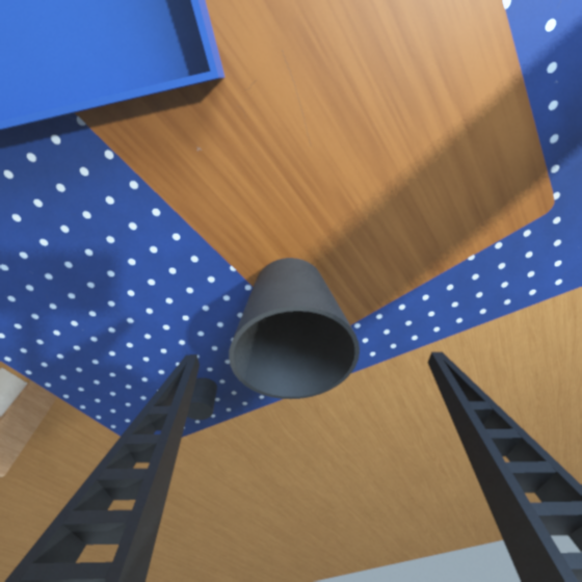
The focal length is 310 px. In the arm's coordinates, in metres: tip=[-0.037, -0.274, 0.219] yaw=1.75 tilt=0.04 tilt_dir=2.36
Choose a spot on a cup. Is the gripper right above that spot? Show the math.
Cup: at (292, 338)
Going straight down, the gripper lands at: (293, 216)
Offset right in the picture ≈ -0.002 m
Offset up in the picture ≈ -0.095 m
Picture right, in the arm's axes = (cos(yaw), sin(yaw)) = (cos(1.75), sin(1.75)) = (-0.178, 0.984)
Picture up, in the arm's axes = (-sin(yaw), cos(yaw)) = (-0.984, -0.178)
Move = offset right × picture right + offset up × picture up = -0.002 × (-0.178, 0.984) + (-0.095) × (-0.984, -0.178) = (0.094, 0.015) m
New position = tip + move = (-0.037, -0.274) + (0.094, 0.015) = (0.057, -0.259) m
Length of the move = √(0.094² + 0.015²) = 0.095 m
Lined up (within 0.02 m)? 0.095 ≥ 0.02, so no
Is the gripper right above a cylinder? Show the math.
Cylinder: at (203, 399)
Going straight down, the gripper lands at: (293, 216)
Offset right in the picture ≈ -0.090 m
Offset up in the picture ≈ -0.177 m
Picture right, in the arm's axes = (cos(yaw), sin(yaw)) = (cos(1.75), sin(1.75)) = (-0.178, 0.984)
Picture up, in the arm's axes = (-sin(yaw), cos(yaw)) = (-0.984, -0.178)
Move = offset right × picture right + offset up × picture up = -0.090 × (-0.178, 0.984) + (-0.177) × (-0.984, -0.178) = (0.190, -0.057) m
New position = tip + move = (-0.037, -0.274) + (0.190, -0.057) = (0.153, -0.331) m
Length of the move = √(0.190² + (-0.057)²) = 0.198 m
Lined up (within 0.02 m)? 0.198 ≥ 0.02, so no
